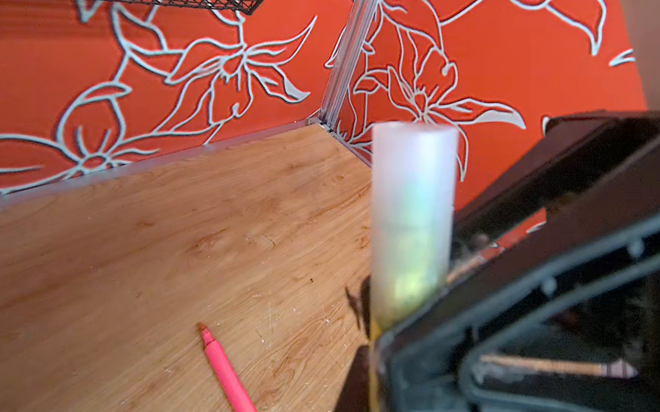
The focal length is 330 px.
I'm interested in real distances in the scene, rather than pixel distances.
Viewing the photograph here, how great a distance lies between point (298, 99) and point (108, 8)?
375mm

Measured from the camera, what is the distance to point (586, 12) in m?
0.433

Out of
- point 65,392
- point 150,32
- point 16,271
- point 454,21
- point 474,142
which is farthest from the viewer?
point 474,142

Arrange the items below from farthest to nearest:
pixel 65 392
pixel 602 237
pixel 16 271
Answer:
pixel 16 271 > pixel 65 392 > pixel 602 237

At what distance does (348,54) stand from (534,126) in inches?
16.34

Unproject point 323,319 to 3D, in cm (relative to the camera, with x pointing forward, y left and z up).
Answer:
(45.2, 0.4, -13.4)

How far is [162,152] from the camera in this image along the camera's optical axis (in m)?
0.591

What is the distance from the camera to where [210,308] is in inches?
16.87

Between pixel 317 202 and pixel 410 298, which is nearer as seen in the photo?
pixel 410 298

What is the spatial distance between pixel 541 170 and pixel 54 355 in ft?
1.413

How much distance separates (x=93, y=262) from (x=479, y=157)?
0.606 meters

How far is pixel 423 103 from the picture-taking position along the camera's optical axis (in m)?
0.672

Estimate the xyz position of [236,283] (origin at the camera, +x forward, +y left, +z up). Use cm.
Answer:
(45.7, 11.0, -8.8)

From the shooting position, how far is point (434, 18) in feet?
1.950

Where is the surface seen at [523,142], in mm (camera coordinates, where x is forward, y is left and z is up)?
(564, -360, 109)

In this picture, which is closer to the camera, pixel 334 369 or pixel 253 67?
pixel 334 369

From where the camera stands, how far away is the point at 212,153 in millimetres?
603

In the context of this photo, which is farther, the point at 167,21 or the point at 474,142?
the point at 474,142

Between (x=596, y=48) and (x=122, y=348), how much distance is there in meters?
0.709

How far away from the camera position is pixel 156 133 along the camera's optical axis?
1.842 ft

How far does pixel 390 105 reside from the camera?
724 millimetres

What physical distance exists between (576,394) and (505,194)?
39 mm

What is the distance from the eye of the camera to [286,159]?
2.140 feet
